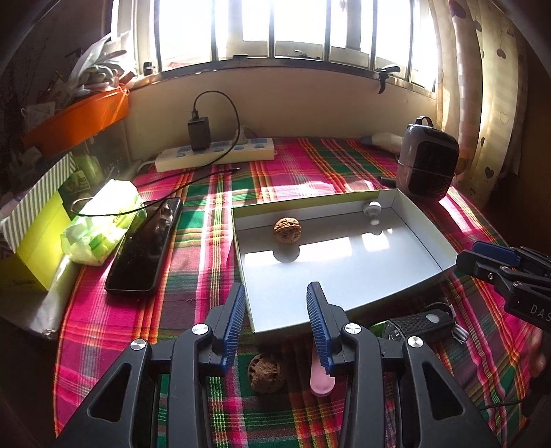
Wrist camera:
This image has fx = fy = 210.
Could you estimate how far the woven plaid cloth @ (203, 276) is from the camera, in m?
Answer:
Roughly 0.213 meters
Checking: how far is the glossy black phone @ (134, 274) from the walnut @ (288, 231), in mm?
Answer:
Roughly 181 millimeters
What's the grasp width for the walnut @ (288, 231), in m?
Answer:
Roughly 0.030 meters
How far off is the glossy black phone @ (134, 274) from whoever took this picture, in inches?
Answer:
Roughly 7.8 inches
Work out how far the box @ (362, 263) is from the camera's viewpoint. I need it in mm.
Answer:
Roughly 224 millimeters
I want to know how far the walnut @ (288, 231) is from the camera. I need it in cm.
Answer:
Roughly 23.1 centimeters
